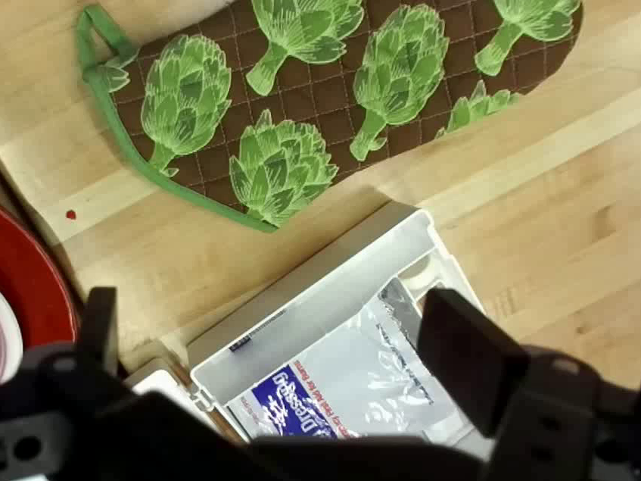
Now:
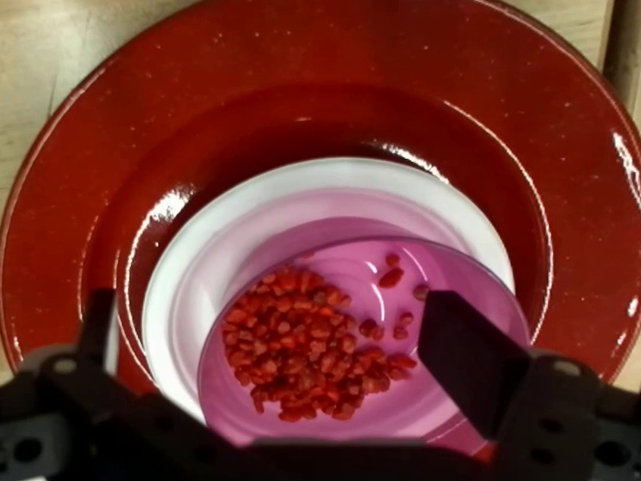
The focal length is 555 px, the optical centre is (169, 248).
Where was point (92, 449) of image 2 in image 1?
on the gripper
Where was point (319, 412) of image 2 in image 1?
out of view
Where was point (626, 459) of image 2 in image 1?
on the gripper
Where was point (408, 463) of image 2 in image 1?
on the gripper
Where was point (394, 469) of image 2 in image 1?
on the gripper
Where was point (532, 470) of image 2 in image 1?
on the gripper
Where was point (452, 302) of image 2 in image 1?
on the gripper
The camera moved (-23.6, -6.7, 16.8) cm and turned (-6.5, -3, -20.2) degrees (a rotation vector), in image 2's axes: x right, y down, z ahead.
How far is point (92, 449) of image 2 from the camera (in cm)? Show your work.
Same point in image 1: it moves with the camera, so can't triangulate
Depth ≈ 9.6 cm
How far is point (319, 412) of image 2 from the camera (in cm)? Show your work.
Same point in image 1: out of view, so can't triangulate
Depth ≈ 25.9 cm
